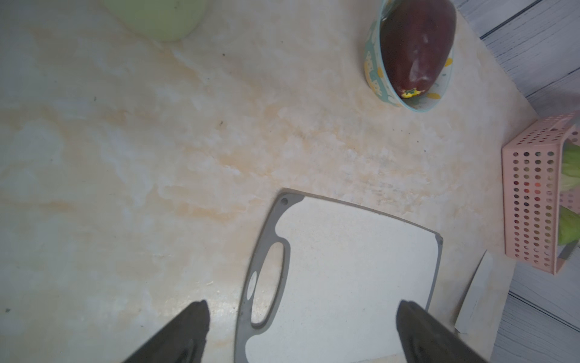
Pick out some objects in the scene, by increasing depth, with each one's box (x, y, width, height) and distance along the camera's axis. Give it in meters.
1. light blue bowl: [364, 0, 89, 112]; 0.210 m
2. white cutting board: [235, 193, 207, 170]; 0.274 m
3. white knife: [455, 250, 38, 84]; 0.455 m

